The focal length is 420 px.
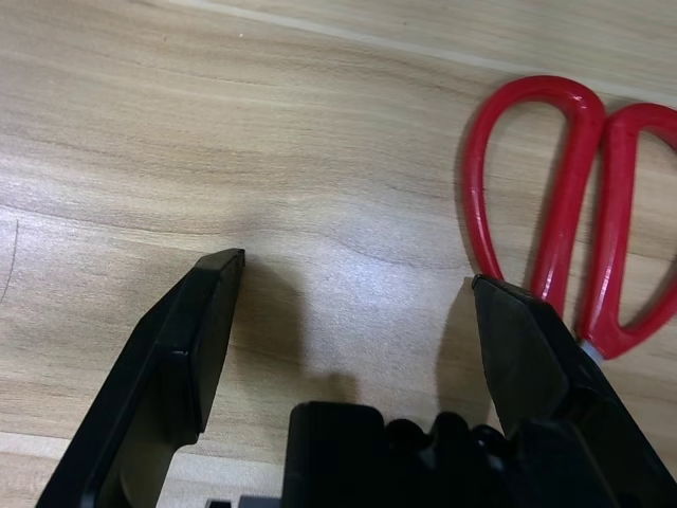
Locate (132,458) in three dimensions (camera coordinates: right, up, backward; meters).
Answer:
(-0.031, -0.031, -0.064)

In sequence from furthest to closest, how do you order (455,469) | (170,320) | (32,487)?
(32,487) > (170,320) > (455,469)

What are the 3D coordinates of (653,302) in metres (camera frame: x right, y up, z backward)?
(0.104, -0.015, -0.136)

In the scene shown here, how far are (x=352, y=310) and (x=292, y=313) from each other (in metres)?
0.02

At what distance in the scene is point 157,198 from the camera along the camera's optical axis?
0.14 meters

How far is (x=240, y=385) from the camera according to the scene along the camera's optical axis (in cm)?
12.8

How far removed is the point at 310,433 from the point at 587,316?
0.356 ft

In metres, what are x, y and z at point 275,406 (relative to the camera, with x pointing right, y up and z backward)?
(-0.019, -0.046, -0.127)

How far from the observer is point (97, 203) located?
0.447 feet

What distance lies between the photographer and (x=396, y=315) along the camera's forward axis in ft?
0.43

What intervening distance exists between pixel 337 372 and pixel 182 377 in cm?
6.0

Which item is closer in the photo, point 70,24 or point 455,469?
point 455,469

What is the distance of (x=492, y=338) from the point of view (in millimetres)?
112

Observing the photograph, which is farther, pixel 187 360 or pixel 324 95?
pixel 324 95

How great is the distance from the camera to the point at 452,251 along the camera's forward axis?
136 millimetres

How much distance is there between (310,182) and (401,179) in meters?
0.03

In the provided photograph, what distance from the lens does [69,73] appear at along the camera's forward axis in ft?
0.47

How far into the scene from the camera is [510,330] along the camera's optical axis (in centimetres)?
10.3

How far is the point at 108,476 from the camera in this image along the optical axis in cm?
5.6

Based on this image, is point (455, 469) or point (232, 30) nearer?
point (455, 469)

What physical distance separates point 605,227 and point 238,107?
12.7 centimetres

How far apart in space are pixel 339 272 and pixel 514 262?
0.06m

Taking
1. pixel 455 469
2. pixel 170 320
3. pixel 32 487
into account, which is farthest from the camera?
pixel 32 487
